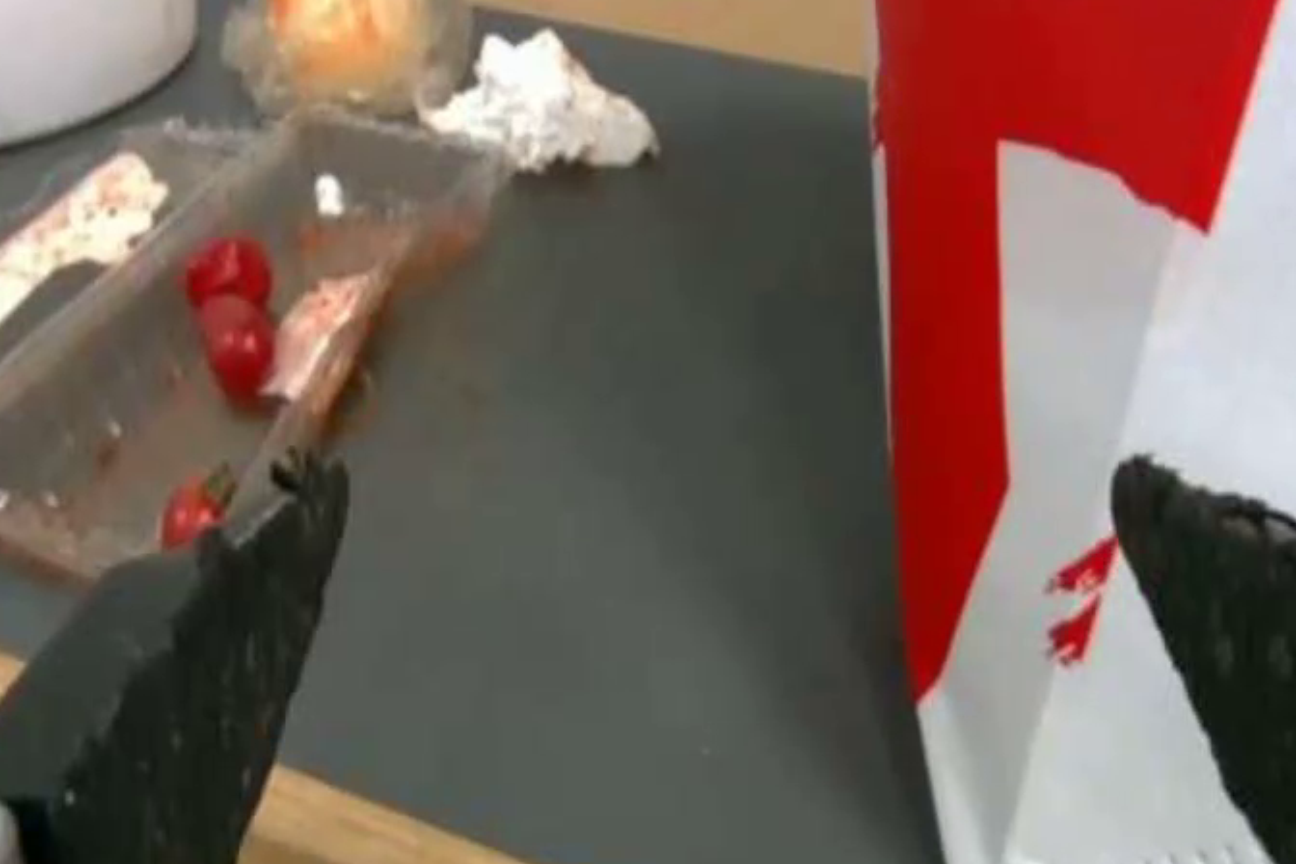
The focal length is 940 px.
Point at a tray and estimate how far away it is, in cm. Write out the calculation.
Position in the image: (60, 459)
Opposite edges: (1, 543), (457, 145)
Size in pixels = √((457 − 1)² + (543 − 145)²) = 605 px
Physical size ≈ 20.3 cm
Distance from the camera = focal length × physical size / size in pixels = 940 × 20.3 / 605 = 31.5 cm
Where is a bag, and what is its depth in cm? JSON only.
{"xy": [1231, 64], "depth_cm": 13.5}
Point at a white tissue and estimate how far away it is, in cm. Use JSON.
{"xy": [537, 108], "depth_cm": 41.3}
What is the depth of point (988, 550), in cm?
19.2
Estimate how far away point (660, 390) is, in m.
0.333
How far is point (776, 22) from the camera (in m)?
0.559
